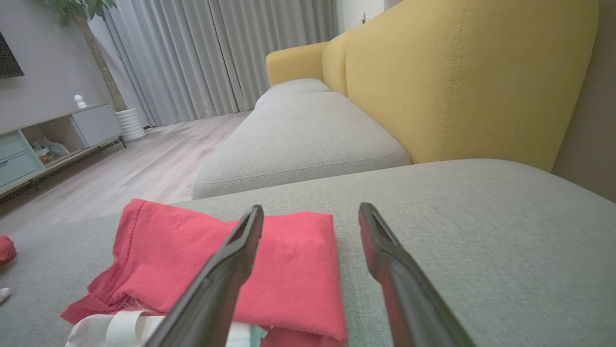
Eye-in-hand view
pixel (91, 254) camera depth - 29.6 cm
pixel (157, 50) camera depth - 301.9 cm
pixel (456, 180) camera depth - 33.5 cm
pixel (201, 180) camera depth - 58.3 cm
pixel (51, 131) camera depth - 201.9 cm
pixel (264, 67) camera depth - 319.9 cm
